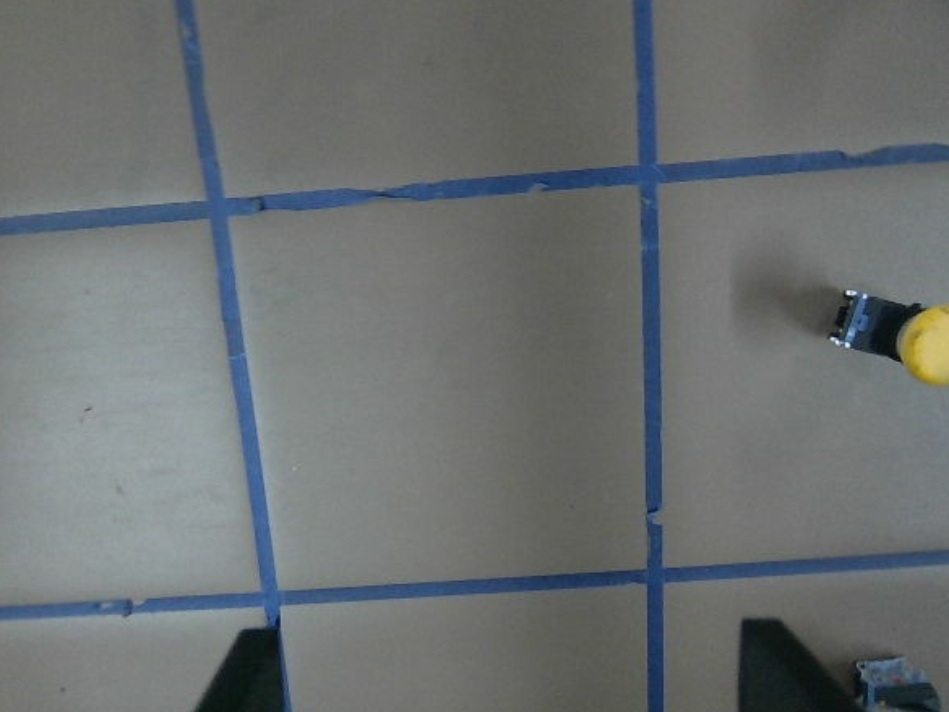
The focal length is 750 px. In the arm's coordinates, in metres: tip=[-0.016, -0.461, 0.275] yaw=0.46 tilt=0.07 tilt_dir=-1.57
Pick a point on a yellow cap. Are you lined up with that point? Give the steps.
Yellow cap: at (930, 343)
Going straight down, the gripper lands at: (486, 392)
Offset right in the picture ≈ 0.211 m
Offset up in the picture ≈ 0.036 m
Picture right, in the arm's axes = (cos(yaw), sin(yaw)) = (cos(0.46), sin(0.46)) = (0.896, 0.444)
Picture up, in the arm's axes = (-sin(yaw), cos(yaw)) = (-0.444, 0.896)
Move = offset right · picture right + offset up · picture up = 0.211 · (0.896, 0.444) + 0.036 · (-0.444, 0.896) = (0.173, 0.126) m
Goal = tip + move = (-0.016, -0.461) + (0.173, 0.126) = (0.157, -0.335) m
Length of the move = √(0.173² + 0.126²) = 0.214 m
Lined up (within 0.02 m)? 0.214 ≥ 0.02, so no
